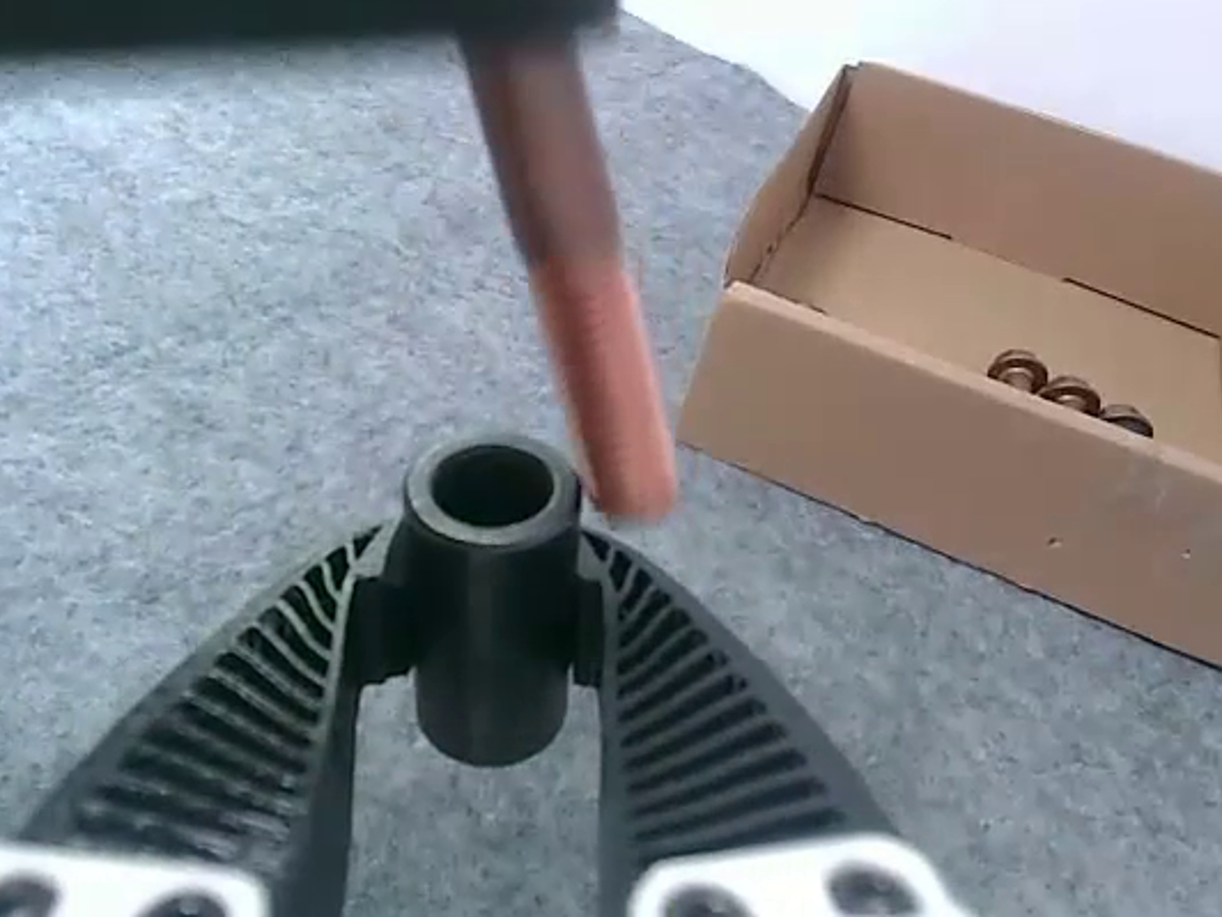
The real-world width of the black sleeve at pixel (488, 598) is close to 0.9 inches.
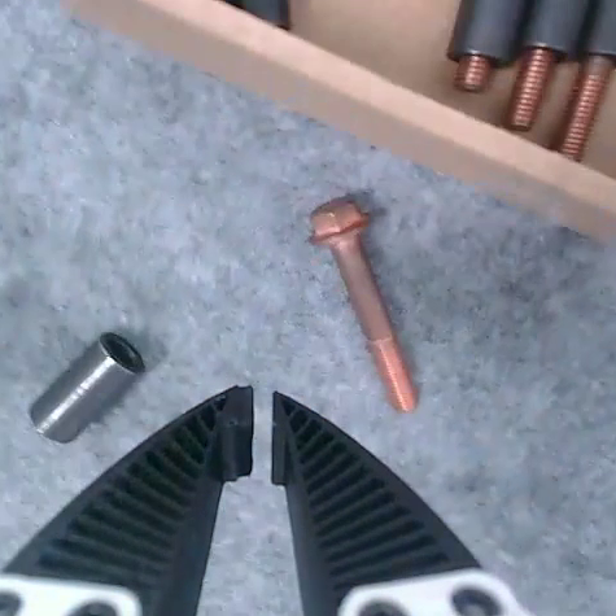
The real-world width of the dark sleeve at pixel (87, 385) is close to 0.7 inches.
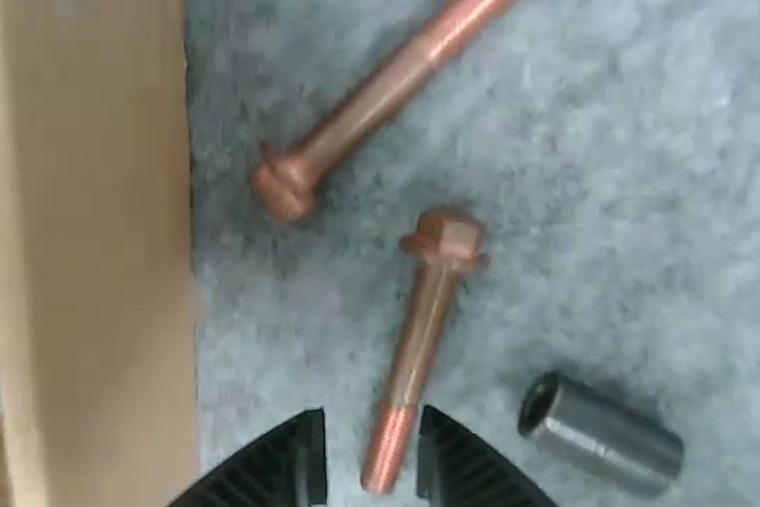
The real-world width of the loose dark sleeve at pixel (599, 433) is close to 0.7 inches.
